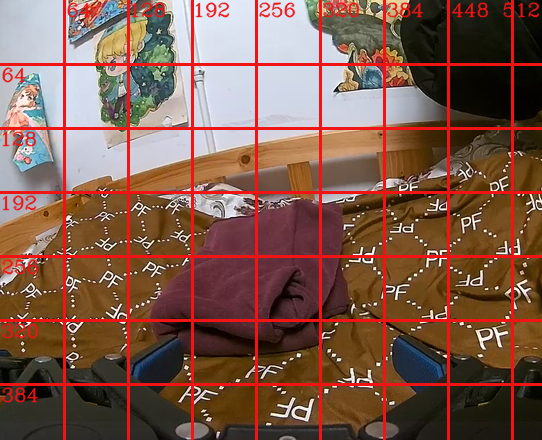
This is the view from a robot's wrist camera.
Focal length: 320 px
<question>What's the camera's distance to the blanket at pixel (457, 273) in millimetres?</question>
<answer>The distance between the lens and the blanket at pixel (457, 273) is 334 mm.</answer>
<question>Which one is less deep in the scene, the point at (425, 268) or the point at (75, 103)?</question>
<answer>Looking at the point at (425, 268) and the point at (75, 103), what sits nearer the lens is the point at (425, 268).</answer>
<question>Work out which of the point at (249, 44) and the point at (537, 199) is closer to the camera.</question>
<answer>In the comparison between the point at (249, 44) and the point at (537, 199), the closer to the camera is the point at (537, 199).</answer>
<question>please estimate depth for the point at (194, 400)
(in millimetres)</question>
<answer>Seen from the camera, the point at (194, 400) lies at a depth of 261 mm.</answer>
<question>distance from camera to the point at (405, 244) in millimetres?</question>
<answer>The point at (405, 244) has a depth from the camera of 406 mm.</answer>
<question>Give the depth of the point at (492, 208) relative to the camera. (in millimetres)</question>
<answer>The z-distance from the camera to the point at (492, 208) is 358 mm.</answer>
